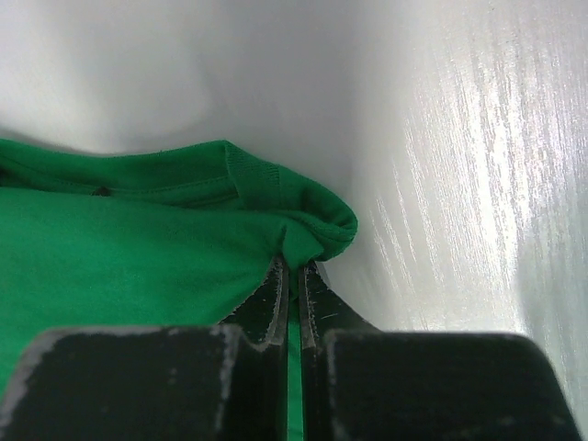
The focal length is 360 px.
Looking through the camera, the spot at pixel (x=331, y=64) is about 13 cm away.
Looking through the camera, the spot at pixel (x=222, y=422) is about 3 cm away.
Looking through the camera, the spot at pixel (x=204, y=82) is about 14 cm away.
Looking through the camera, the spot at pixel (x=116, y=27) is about 14 cm away.
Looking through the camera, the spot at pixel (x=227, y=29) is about 13 cm away.
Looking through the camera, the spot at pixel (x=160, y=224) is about 15 cm away.
